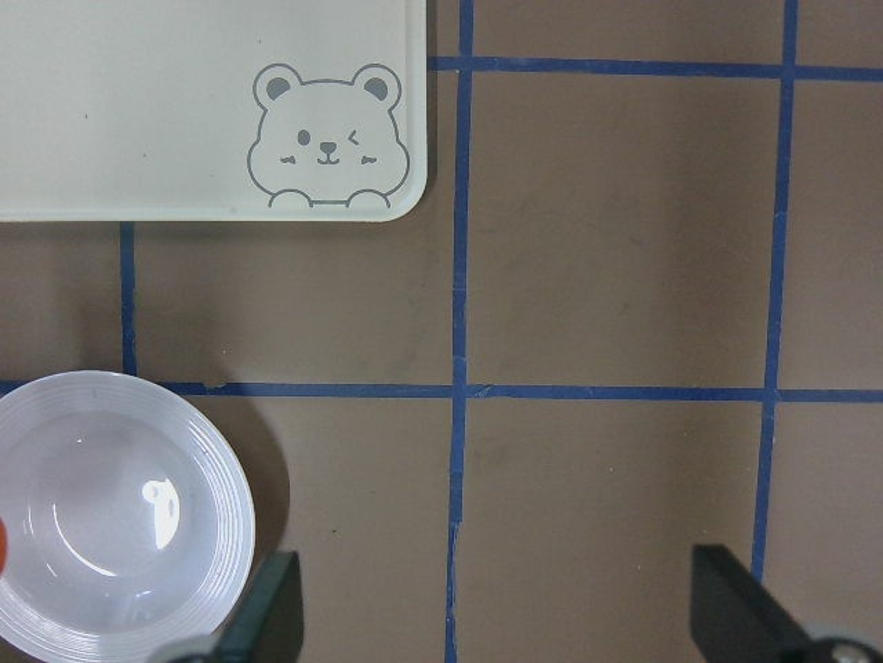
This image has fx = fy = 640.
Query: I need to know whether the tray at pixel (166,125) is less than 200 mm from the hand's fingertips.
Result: No.
